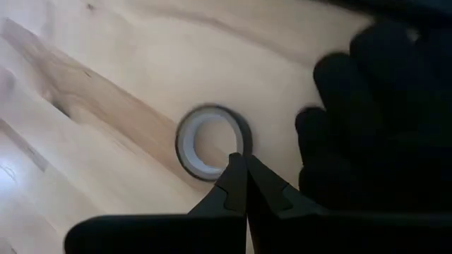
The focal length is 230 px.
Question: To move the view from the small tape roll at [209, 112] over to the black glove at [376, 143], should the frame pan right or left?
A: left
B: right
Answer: B

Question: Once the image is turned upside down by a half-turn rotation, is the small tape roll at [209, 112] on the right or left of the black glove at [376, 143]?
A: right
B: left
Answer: A

